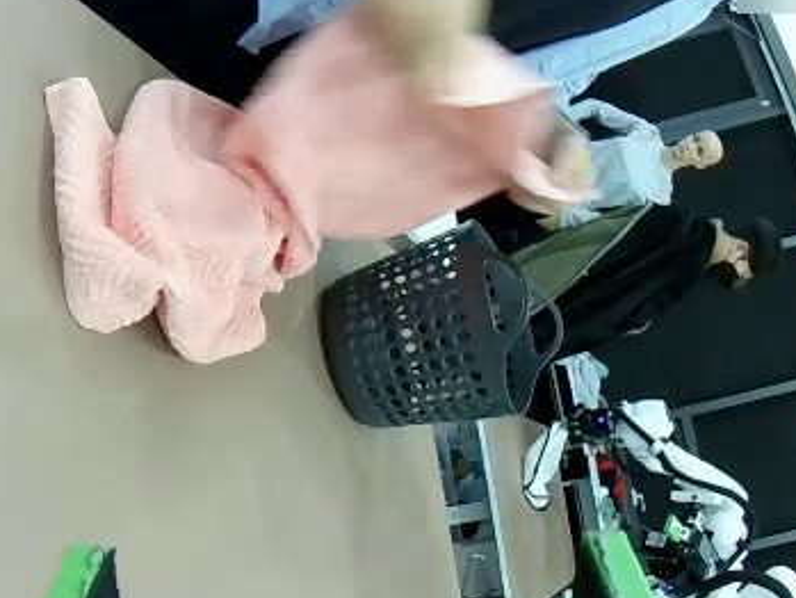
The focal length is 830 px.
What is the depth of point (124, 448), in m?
0.58
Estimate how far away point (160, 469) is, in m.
0.61
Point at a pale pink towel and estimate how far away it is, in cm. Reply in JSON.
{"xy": [195, 211], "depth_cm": 67.0}
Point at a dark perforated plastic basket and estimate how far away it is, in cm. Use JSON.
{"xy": [427, 327], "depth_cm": 89.7}
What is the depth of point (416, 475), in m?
1.15
